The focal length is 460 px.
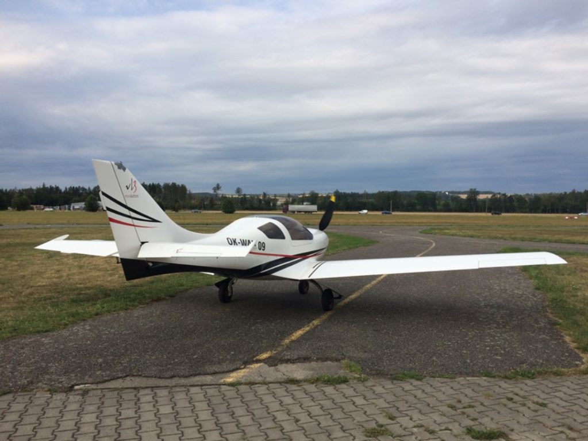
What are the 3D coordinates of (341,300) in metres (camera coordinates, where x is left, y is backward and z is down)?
(-1.06, -10.36, 1.80)

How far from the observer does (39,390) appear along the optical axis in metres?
5.06

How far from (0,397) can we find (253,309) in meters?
5.15

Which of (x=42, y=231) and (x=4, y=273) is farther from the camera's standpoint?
(x=42, y=231)

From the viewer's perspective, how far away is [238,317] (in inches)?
343

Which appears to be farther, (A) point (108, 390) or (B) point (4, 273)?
(B) point (4, 273)

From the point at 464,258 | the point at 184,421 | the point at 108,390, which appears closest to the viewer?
the point at 184,421

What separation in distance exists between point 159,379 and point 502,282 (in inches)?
422

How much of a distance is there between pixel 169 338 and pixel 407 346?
3605mm

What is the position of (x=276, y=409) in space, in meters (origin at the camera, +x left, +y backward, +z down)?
(0.17, -4.59, 1.86)

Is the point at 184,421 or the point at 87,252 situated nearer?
the point at 184,421

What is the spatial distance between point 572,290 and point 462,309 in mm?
4068

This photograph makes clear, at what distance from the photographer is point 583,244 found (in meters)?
27.8

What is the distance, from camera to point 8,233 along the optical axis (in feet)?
111

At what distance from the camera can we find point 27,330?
755cm

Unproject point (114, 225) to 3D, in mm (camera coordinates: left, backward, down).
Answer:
(3172, -8221, 93)

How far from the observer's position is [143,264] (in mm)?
8572

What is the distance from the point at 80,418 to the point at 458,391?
3848mm

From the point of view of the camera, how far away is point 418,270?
8.72m

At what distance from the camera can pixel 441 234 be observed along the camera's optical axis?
36587 millimetres

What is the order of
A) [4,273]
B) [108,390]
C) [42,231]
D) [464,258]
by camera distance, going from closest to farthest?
[108,390] < [464,258] < [4,273] < [42,231]

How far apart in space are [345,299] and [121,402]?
643 cm

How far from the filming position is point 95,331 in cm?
762
